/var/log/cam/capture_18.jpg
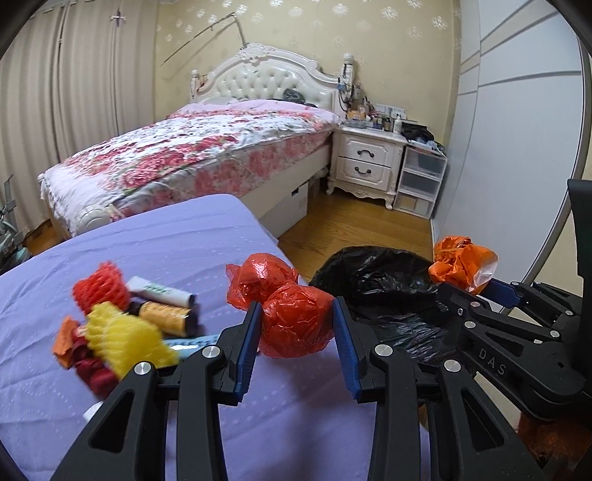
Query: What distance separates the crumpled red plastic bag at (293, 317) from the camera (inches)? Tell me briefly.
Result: Close to 4.3 inches.
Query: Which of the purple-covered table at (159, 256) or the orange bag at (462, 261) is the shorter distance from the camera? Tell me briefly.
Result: The orange bag is nearer.
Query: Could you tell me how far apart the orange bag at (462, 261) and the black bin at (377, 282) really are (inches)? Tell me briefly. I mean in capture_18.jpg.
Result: About 9.0 inches.
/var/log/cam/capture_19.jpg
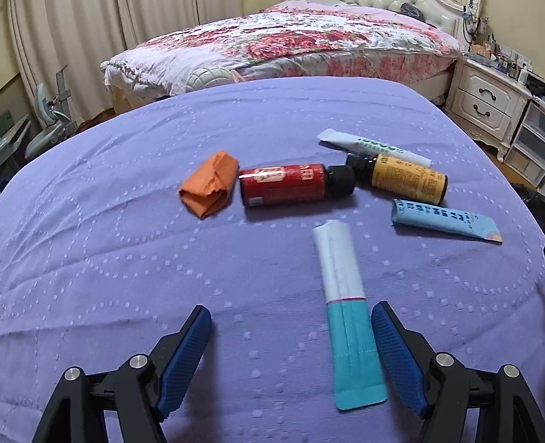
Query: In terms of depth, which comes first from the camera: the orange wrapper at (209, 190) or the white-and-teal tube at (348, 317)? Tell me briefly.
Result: The white-and-teal tube, by the look of it.
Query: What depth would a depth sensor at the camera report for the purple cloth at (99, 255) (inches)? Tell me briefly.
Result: Depth: 6.0 inches.
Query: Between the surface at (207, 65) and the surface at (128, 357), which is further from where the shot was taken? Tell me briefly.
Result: The surface at (207, 65), it's more distant.
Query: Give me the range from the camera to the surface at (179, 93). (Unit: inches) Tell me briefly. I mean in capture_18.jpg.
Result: It's about 93.9 inches away.
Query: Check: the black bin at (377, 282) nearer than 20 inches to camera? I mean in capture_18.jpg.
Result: yes
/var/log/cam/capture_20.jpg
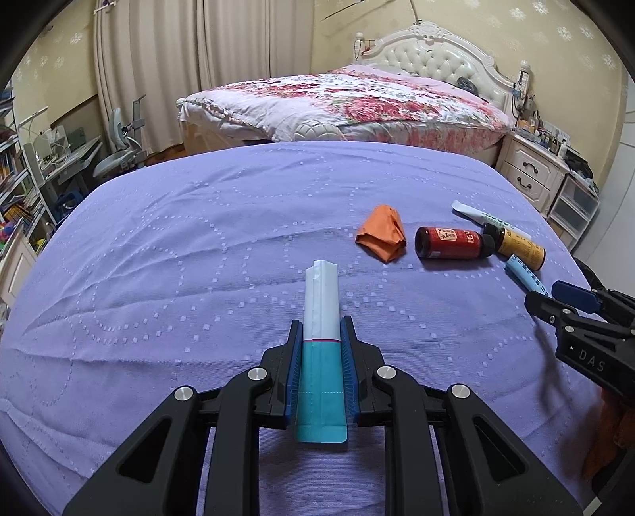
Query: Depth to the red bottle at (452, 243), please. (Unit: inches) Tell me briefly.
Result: About 6.4 inches.
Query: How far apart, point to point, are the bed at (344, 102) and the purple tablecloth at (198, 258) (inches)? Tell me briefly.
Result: Around 21.7 inches, point to point.
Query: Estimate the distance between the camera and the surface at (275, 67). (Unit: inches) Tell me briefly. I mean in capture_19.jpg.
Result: I'd estimate 19.3 inches.
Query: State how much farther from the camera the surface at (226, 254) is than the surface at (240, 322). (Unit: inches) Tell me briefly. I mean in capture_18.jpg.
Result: About 2.8 inches further away.
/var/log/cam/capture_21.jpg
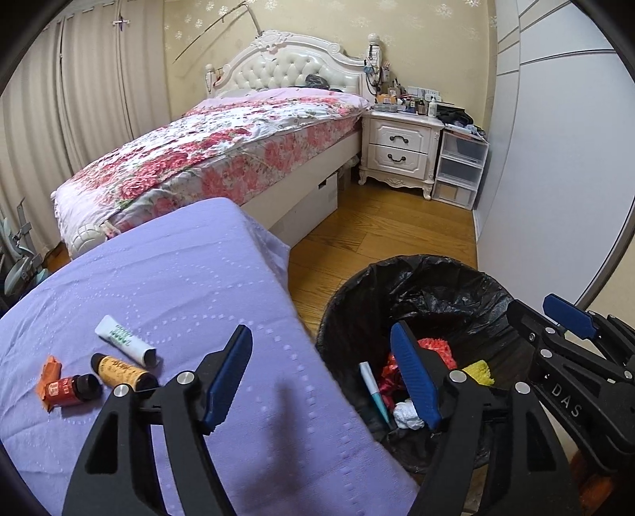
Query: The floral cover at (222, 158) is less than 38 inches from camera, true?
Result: yes
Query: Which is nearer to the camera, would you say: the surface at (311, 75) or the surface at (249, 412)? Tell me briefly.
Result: That's the surface at (249, 412).
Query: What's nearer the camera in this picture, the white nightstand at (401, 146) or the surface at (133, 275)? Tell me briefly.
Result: The surface at (133, 275) is nearer.
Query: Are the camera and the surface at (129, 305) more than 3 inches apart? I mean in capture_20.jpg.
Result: yes
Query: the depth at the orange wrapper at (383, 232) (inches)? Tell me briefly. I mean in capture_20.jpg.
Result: It's roughly 7.0 inches from the lens.
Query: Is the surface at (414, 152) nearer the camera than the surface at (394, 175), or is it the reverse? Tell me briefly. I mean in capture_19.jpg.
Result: The surface at (394, 175) is the nearer one.
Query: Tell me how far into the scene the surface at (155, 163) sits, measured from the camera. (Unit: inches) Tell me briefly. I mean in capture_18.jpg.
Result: I'd say 22.1 inches.
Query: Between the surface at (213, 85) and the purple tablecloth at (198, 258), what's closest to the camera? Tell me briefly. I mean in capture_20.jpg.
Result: The purple tablecloth at (198, 258).
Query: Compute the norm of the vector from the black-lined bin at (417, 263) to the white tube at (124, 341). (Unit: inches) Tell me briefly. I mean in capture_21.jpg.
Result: 13.2 inches
